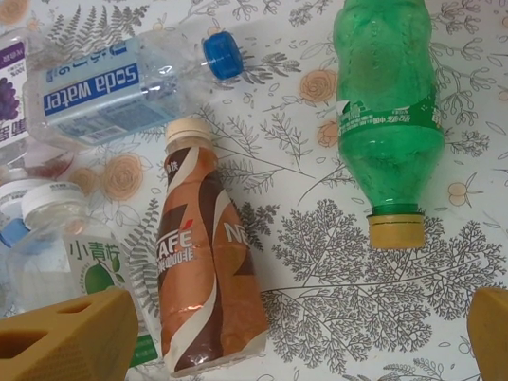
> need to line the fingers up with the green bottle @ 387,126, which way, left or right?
right
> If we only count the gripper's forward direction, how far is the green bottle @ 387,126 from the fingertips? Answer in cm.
12
